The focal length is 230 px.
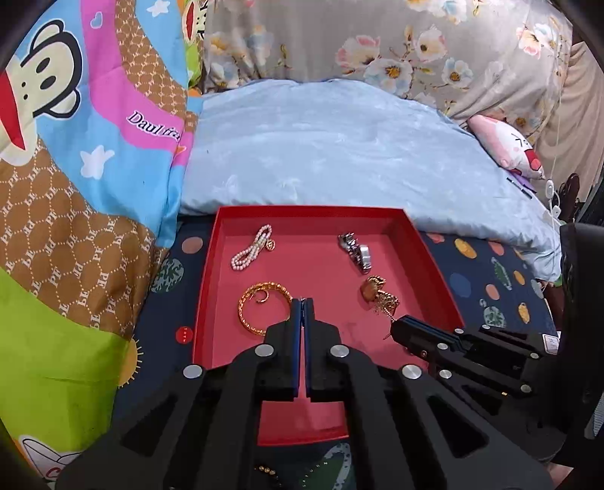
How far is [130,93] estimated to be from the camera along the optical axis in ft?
0.905

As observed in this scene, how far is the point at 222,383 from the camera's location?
2.60 inches

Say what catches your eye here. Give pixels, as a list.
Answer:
- bright cartoon-monkey quilt (113, 124)

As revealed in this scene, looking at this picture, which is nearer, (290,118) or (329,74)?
(290,118)

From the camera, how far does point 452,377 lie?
8.3 centimetres

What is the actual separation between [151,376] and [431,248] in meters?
0.398

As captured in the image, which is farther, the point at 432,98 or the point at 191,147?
the point at 432,98

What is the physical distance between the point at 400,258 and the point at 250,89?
771 mm

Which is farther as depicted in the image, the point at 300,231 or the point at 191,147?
the point at 191,147

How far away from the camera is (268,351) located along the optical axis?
78mm

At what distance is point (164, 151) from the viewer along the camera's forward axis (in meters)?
0.288

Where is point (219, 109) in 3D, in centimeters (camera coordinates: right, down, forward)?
(-23.0, -37.9, 54.1)

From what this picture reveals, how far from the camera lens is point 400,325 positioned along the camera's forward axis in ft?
0.499

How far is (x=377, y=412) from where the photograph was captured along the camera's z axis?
1.90 inches

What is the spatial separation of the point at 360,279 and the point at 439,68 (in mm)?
1064

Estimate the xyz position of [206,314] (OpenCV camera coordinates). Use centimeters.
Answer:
(-8.6, 6.3, 19.0)

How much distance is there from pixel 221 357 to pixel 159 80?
1.744 feet

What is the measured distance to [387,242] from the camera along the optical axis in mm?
316
